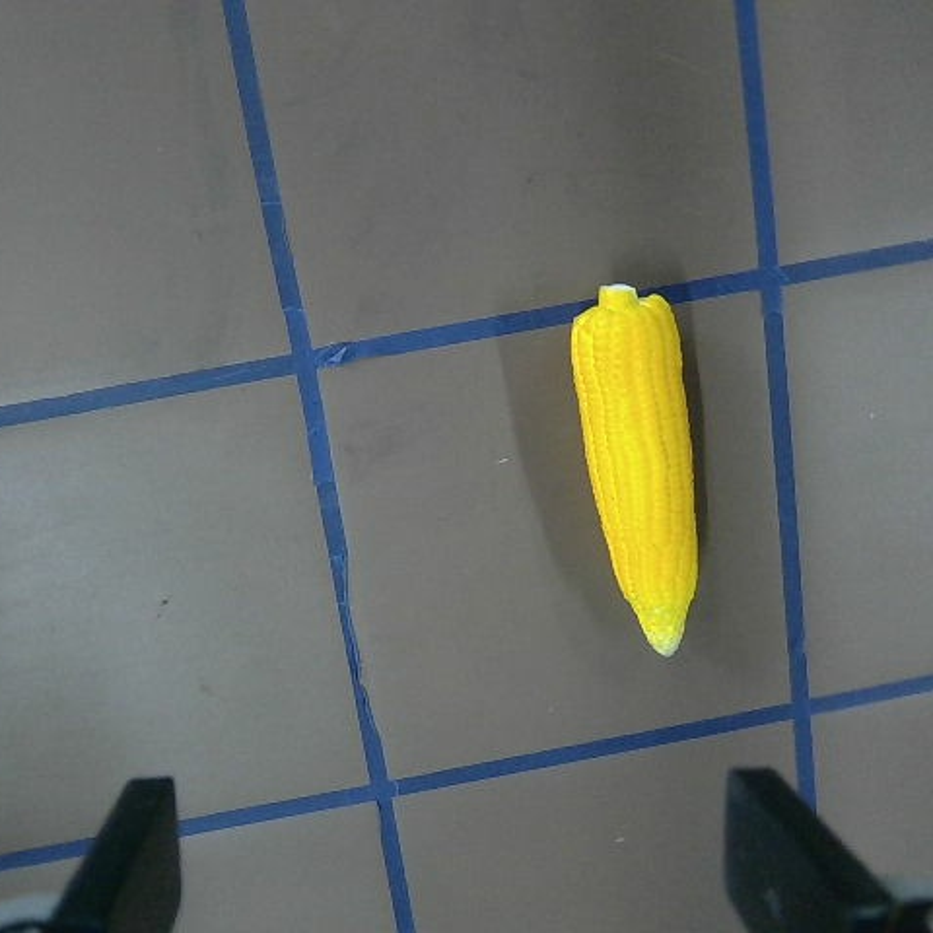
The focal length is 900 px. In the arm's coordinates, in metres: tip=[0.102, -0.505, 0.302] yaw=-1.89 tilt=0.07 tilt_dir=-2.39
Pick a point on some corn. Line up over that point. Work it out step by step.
Corn: pixel (622, 341)
Going straight down, the gripper lands at: (368, 498)
Gap right in the picture ≈ 0.117 m
Gap up in the picture ≈ 0.077 m
Picture right, in the arm's axes = (cos(yaw), sin(yaw)) = (cos(-1.89), sin(-1.89)) = (-0.314, -0.949)
Picture up, in the arm's axes = (-sin(yaw), cos(yaw)) = (0.949, -0.314)
Move = gap right × picture right + gap up × picture up = 0.117 × (-0.314, -0.949) + 0.077 × (0.949, -0.314) = (0.036, -0.135) m
Goal = tip + move = (0.102, -0.505) + (0.036, -0.135) = (0.138, -0.640) m
Distance to move = √(0.036² + (-0.135)²) = 0.140 m
Lined up to begin with (within 0.02 m)? 0.140 ≥ 0.02, so no
